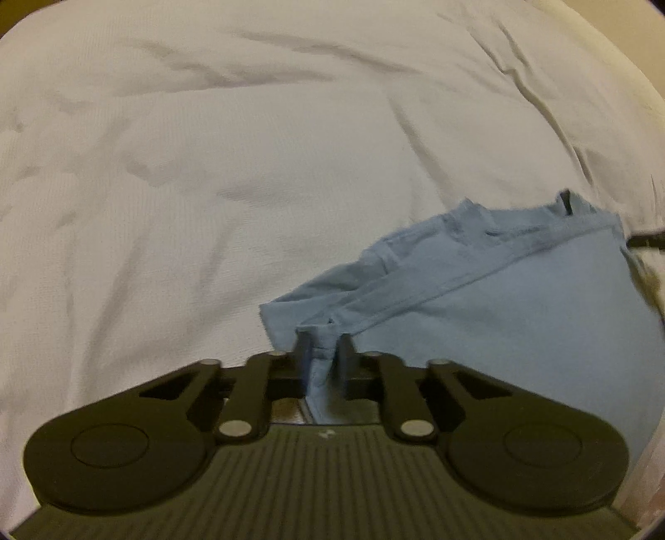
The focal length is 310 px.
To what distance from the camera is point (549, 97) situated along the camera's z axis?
13.91 inches

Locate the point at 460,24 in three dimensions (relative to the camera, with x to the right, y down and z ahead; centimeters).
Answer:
(23.9, -45.4, 39.5)

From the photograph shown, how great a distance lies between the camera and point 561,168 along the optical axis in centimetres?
28.2

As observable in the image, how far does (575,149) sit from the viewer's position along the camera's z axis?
1.038ft

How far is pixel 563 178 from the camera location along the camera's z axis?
0.894 ft

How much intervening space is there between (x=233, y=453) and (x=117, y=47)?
33.3 cm

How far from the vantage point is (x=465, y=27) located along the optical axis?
0.395 meters

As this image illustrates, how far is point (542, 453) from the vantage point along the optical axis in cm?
4.3

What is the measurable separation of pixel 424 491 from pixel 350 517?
14 mm

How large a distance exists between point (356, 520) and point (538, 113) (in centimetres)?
48.4

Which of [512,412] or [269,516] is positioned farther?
[512,412]

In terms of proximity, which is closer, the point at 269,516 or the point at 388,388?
the point at 269,516

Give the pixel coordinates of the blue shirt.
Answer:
(498,315)

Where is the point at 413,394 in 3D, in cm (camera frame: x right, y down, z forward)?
(2.2, 3.2, 7.4)

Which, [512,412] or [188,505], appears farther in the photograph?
[512,412]

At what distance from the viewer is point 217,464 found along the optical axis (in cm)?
4.8

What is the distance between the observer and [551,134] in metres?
0.309

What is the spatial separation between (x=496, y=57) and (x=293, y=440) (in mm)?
567
